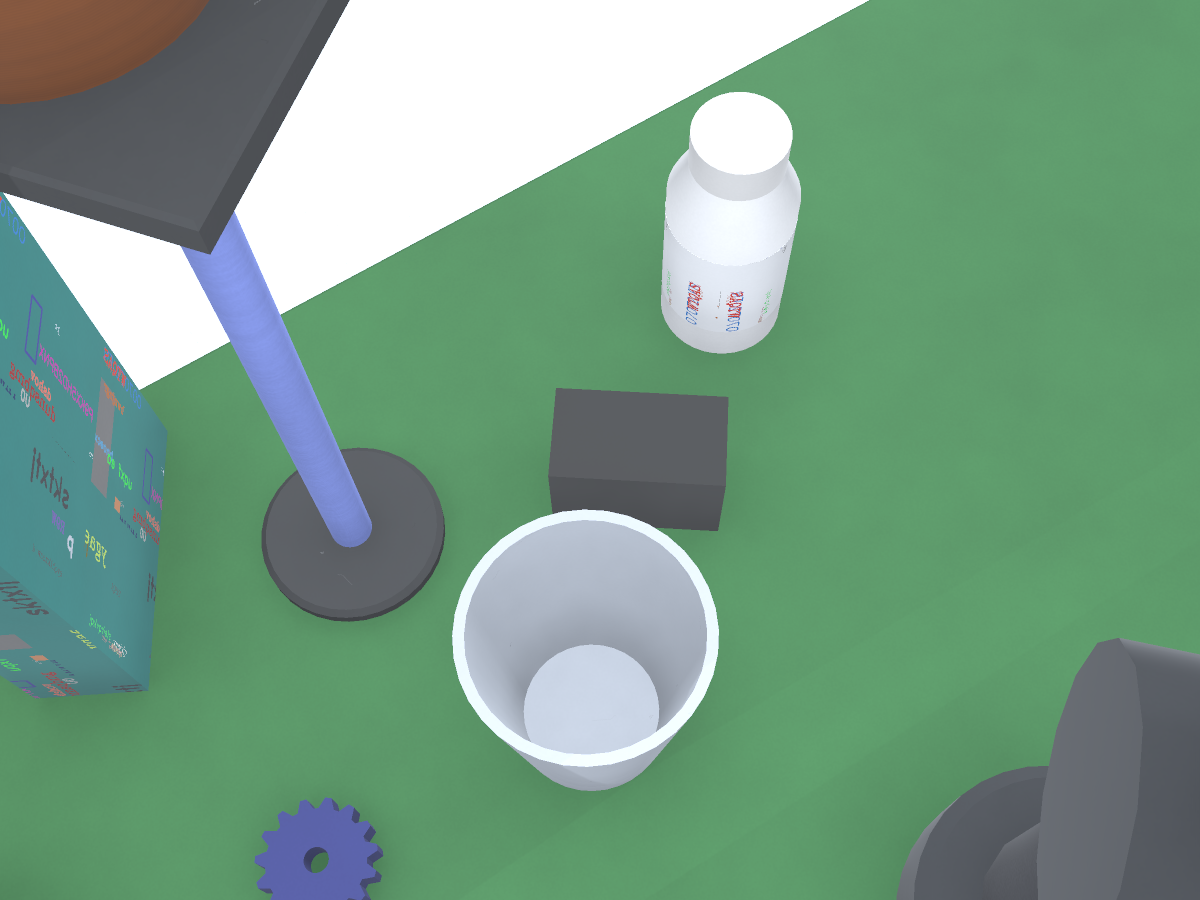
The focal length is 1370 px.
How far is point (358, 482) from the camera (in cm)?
45.2
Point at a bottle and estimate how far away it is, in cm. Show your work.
Pixel: (729, 224)
Opposite edges: (665, 217), (795, 227)
Apparent size = √((795 − 665)² + (227 − 217)²) = 130 px
True size ≈ 4.0 cm
Depth = focal length × true size ÷ apparent size = 1370 × 4.0 ÷ 130 = 42.2 cm
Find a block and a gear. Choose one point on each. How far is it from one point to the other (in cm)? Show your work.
Block: at (640, 456), depth ≈ 42.2 cm
Gear: at (313, 841), depth ≈ 40.1 cm
Offset across the image ≈ 14.8 cm
Depth offset = 42.2 − 40.1 = 2.1 cm
Straight-line distance = √(offset across the image² + depth offset²) = √(14.8² + 2.1²) = 14.9 cm
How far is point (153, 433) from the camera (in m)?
0.45
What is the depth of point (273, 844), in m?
0.40
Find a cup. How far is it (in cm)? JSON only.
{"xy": [586, 644], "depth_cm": 43.1}
